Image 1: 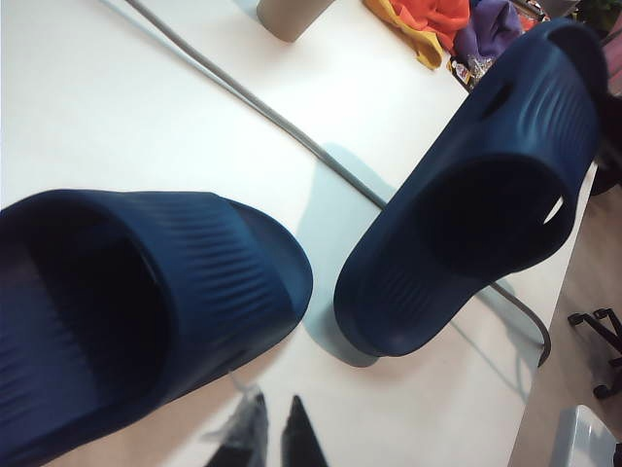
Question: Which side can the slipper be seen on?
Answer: right

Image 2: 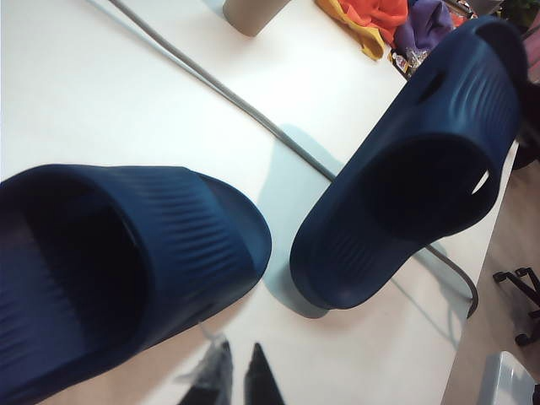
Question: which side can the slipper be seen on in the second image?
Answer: right

